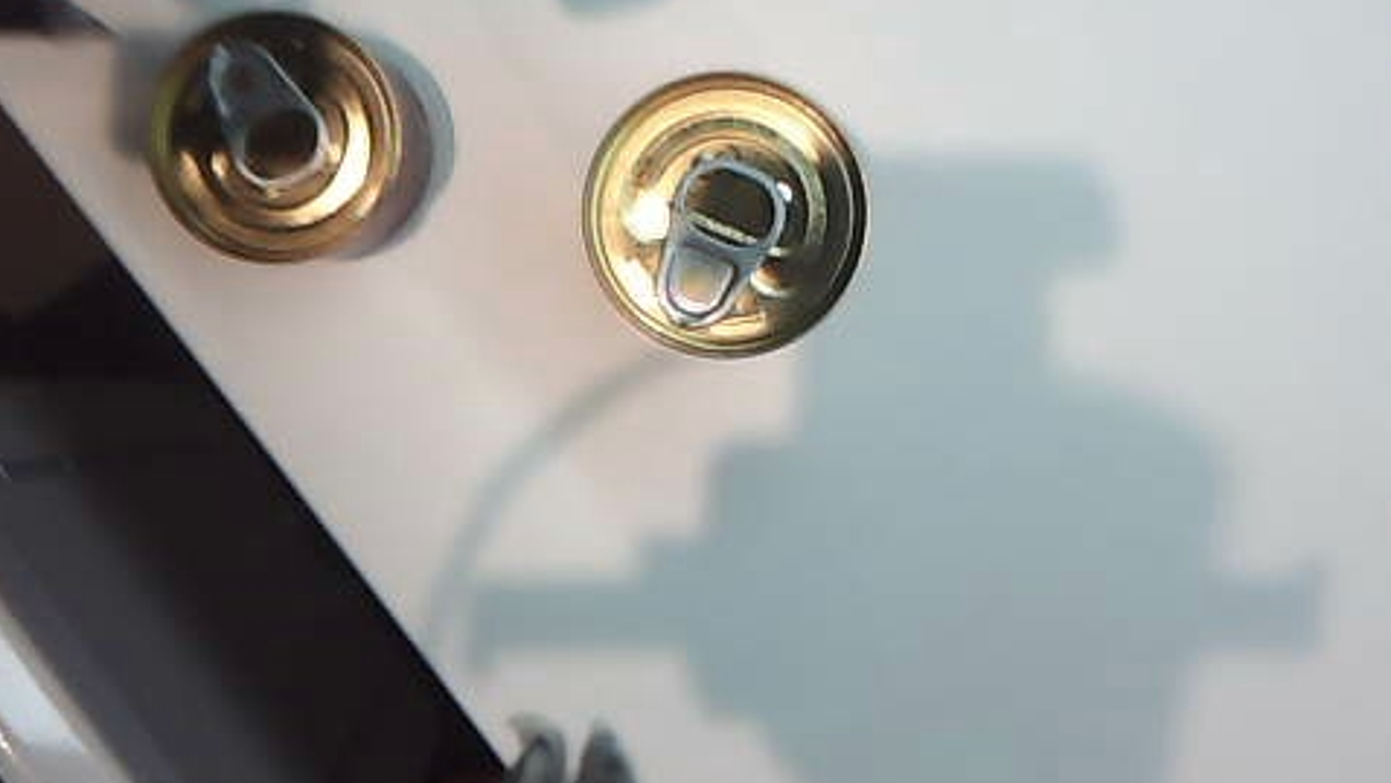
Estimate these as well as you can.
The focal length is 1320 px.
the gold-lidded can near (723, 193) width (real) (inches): 2.1
